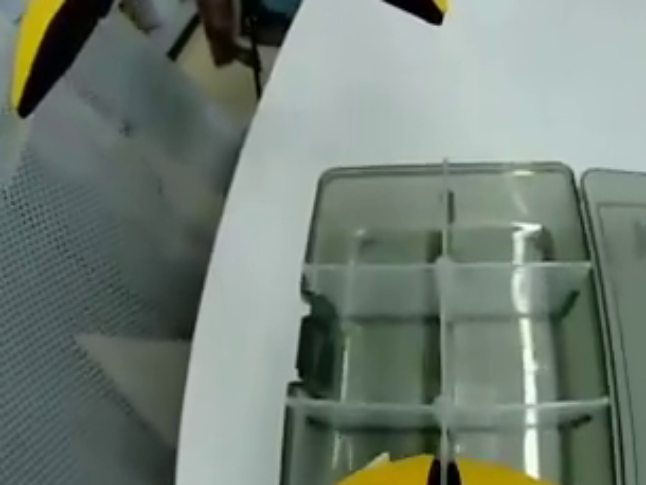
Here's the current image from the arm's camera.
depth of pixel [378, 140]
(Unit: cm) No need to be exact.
~27cm
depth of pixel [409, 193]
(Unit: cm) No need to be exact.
~21cm
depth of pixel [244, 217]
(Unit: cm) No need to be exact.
~27cm
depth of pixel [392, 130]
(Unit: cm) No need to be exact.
~27cm
